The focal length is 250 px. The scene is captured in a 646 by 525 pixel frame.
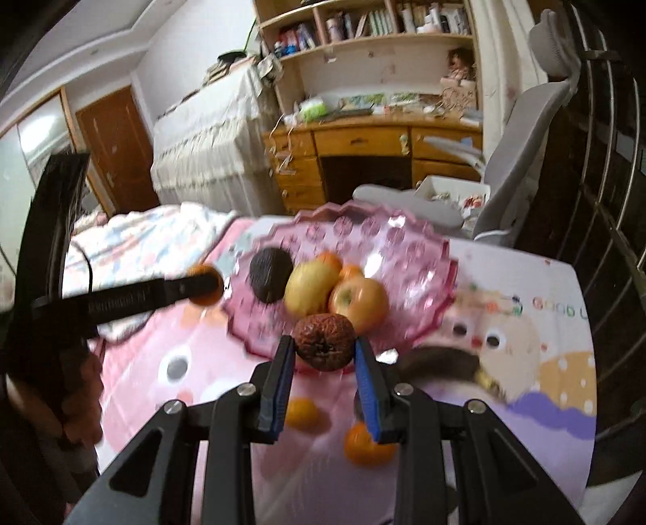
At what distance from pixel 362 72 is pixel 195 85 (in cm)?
162.6

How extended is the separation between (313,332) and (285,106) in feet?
5.463

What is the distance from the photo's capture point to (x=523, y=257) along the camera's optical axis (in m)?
0.308

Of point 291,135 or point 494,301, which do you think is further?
point 291,135

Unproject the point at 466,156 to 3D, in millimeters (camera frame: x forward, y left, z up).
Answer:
(726, -528, 452)

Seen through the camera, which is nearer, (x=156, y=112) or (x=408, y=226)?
(x=408, y=226)

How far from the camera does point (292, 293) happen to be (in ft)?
0.900

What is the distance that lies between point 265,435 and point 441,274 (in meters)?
0.243

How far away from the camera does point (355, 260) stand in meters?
0.366

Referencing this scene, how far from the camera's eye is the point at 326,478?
0.572ft

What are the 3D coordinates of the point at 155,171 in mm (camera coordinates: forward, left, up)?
(1824, 1639, 1038)

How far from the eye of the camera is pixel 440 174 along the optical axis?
957mm

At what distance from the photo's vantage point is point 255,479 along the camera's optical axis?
7.08 inches

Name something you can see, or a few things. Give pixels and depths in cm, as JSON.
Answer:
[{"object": "shrivelled brown fruit", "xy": [323, 341], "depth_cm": 11.5}, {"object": "dark banana", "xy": [440, 360], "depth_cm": 21.2}]

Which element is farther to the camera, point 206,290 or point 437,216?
point 437,216

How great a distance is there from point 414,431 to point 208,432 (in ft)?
0.208

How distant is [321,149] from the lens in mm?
1158

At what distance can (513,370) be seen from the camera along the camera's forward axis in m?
0.200
